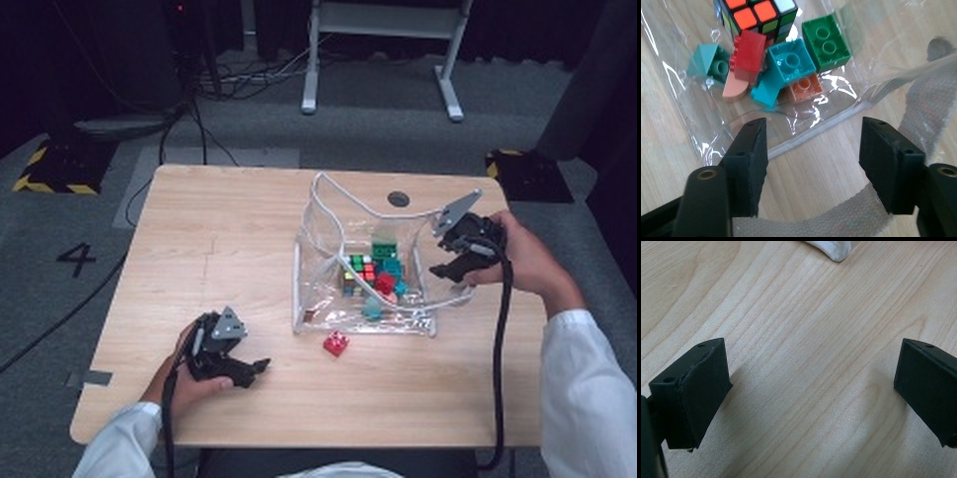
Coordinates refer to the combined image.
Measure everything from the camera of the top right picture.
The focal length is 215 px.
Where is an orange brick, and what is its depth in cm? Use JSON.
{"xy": [805, 86], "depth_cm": 21.2}
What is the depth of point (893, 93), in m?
0.266
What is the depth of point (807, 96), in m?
0.211
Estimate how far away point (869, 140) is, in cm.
9.4
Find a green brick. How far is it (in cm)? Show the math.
Position in the image: (826, 41)
Edges: (816, 19), (835, 67)
Apparent size = sqrt((835 - 816)^2 + (67 - 19)^2) = 52 px
Physical size ≈ 4.9 cm
Depth = focal length * physical size / apparent size = 215 * 4.9 / 52 = 20.3 cm
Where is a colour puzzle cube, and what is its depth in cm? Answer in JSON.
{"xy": [757, 15], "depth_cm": 17.3}
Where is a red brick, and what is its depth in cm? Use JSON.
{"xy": [749, 52], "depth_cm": 16.3}
